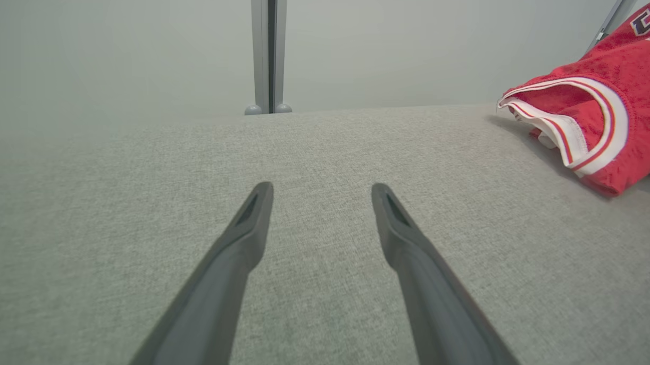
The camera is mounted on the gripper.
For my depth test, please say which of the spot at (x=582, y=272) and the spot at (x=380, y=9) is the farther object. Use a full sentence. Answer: Comparing the spot at (x=582, y=272) with the spot at (x=380, y=9), the object at greater depth is the spot at (x=380, y=9).
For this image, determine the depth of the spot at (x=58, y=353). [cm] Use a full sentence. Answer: The camera sees the spot at (x=58, y=353) at a depth of 10.9 centimeters.
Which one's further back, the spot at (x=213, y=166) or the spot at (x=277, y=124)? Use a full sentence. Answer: In terms of distance to the camera, between the spot at (x=213, y=166) and the spot at (x=277, y=124) the larger belongs to the spot at (x=277, y=124).
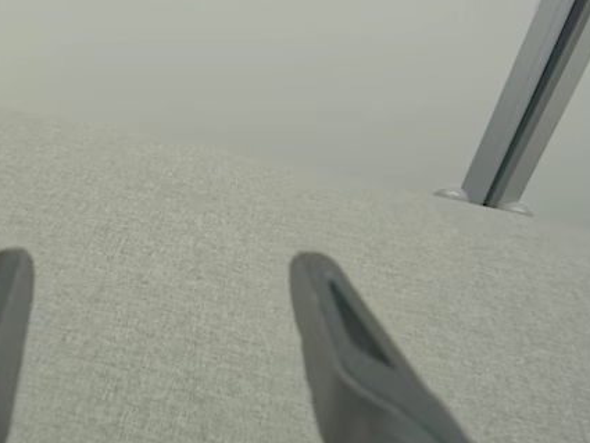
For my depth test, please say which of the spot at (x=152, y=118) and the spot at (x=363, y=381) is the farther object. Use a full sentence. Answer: Comparing the spot at (x=152, y=118) with the spot at (x=363, y=381), the object at greater depth is the spot at (x=152, y=118).
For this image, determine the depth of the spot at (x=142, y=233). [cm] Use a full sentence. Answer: The camera sees the spot at (x=142, y=233) at a depth of 35.3 centimeters.
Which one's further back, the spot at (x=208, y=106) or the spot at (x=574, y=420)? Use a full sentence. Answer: In terms of distance to the camera, between the spot at (x=208, y=106) and the spot at (x=574, y=420) the larger belongs to the spot at (x=208, y=106).
